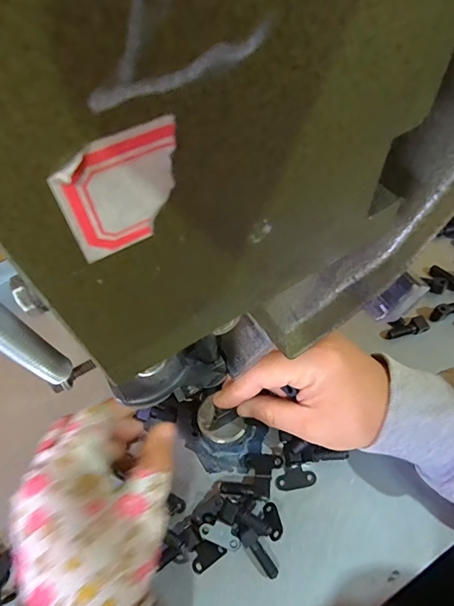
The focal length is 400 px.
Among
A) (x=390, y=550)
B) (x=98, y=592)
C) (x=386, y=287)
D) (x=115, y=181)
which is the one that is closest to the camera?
(x=115, y=181)

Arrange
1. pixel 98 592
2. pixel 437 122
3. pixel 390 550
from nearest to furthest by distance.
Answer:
1. pixel 437 122
2. pixel 98 592
3. pixel 390 550

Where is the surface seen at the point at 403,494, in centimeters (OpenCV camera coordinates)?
(12.9, 13.9, 29.2)

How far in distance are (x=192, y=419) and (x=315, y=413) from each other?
10.7 centimetres

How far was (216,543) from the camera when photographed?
27.4cm

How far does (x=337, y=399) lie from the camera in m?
0.243

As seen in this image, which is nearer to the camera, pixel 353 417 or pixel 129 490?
pixel 129 490

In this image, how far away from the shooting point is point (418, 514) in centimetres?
28.6

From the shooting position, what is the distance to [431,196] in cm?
12.7

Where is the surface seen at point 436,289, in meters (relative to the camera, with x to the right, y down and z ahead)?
(0.195, -0.013, 0.375)

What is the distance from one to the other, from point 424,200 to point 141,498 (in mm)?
191

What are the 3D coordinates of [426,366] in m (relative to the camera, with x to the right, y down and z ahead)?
(0.171, 0.054, 0.345)

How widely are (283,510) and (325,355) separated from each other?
13.0cm

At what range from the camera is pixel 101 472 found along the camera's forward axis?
0.689ft

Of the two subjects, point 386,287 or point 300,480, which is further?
point 300,480

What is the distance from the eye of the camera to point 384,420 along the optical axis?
24.3cm

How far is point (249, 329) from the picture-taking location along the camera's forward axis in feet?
0.692

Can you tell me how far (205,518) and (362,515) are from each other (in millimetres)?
112

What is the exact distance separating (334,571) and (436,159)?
0.271 metres

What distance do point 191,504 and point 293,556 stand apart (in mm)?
80

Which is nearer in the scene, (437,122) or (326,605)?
(437,122)

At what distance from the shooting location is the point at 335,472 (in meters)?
0.302

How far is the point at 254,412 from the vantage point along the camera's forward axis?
282 mm
